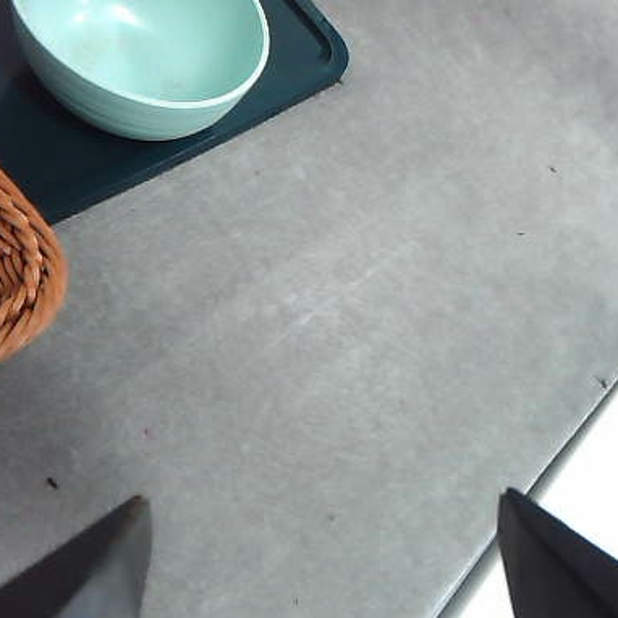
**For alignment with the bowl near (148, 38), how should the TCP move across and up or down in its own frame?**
left by 98 mm; up by 83 mm

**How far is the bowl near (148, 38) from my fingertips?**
349 mm

